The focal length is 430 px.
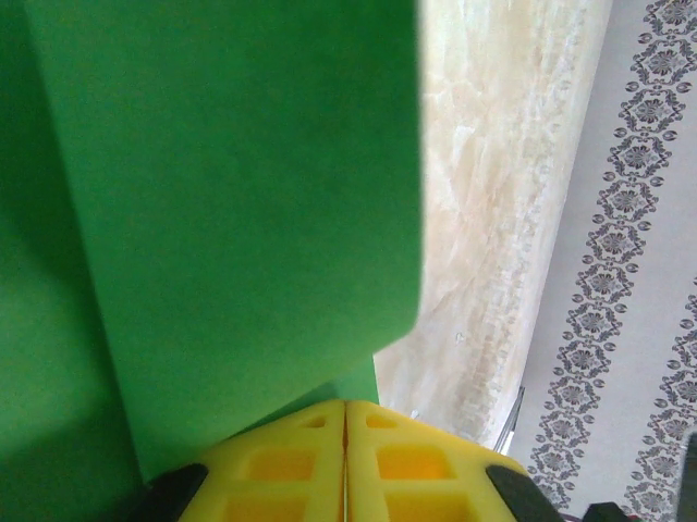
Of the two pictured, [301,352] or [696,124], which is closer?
[301,352]

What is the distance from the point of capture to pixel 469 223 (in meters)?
0.179

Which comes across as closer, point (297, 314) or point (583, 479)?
point (297, 314)

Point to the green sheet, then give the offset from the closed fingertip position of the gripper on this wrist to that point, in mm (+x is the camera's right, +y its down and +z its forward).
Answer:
[218, 195], offset (-18, -44, -34)

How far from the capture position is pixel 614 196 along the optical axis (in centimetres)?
58.3

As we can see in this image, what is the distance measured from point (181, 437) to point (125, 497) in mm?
10

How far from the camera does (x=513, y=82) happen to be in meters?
0.189

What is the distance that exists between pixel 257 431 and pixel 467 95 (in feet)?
0.400

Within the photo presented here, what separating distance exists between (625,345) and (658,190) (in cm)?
21.7

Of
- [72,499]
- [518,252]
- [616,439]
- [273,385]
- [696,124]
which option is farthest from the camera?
[616,439]

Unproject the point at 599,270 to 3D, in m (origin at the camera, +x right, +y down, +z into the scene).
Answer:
(0.367, 0.008, 0.604)

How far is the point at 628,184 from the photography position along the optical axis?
1.882 ft

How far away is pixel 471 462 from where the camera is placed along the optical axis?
65mm

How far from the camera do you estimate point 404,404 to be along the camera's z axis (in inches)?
6.25

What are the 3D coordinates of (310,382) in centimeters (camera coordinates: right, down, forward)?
(-0.6, 2.4, 8.8)

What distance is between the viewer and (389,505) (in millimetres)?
57

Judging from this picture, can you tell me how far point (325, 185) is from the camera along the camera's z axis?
8.0 centimetres

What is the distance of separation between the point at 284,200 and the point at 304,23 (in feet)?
0.090
